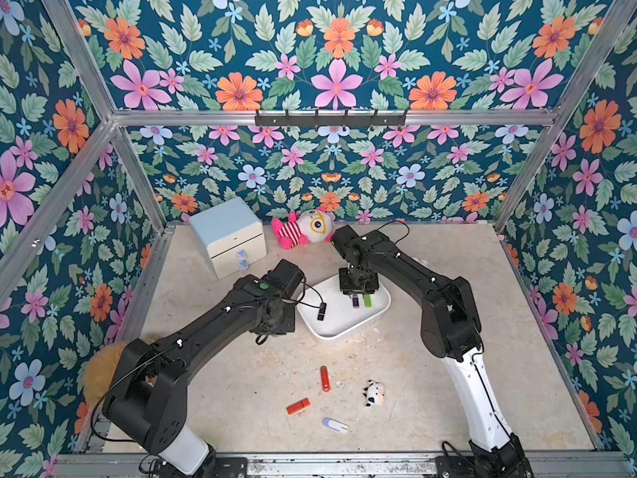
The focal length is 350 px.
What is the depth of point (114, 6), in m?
0.77
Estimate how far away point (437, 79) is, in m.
0.89
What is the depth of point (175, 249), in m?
1.17
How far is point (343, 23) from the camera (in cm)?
79.0
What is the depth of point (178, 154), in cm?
105.5
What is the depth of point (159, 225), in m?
1.25
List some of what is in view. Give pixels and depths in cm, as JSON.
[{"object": "red rounded usb drive", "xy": [324, 370], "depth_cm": 90.1}, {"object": "red rectangular usb drive", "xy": [303, 403], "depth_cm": 84.8}, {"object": "black hook rail", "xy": [343, 119], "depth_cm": 94.2}, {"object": "small cow plush toy", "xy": [373, 392], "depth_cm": 84.6}, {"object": "white blue usb drive", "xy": [327, 421], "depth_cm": 82.3}]
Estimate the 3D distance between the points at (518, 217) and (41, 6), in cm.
137.6
